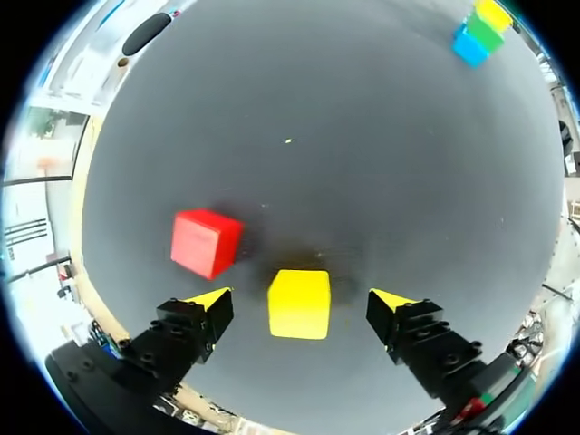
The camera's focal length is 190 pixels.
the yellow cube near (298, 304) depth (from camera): 8.5 centimeters
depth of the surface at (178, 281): 12.7 centimeters
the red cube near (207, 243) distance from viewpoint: 8.8 centimeters
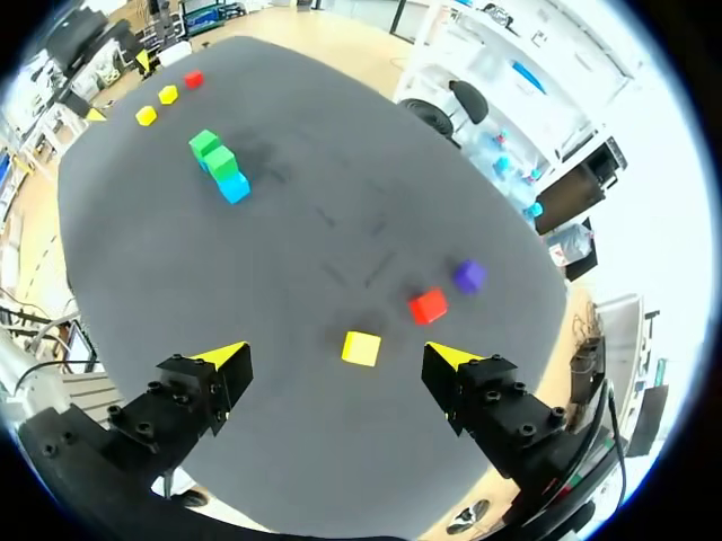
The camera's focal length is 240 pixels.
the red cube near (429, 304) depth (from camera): 25.2 centimeters
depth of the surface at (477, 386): 6.2 centimeters
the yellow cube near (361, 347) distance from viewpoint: 22.8 centimeters
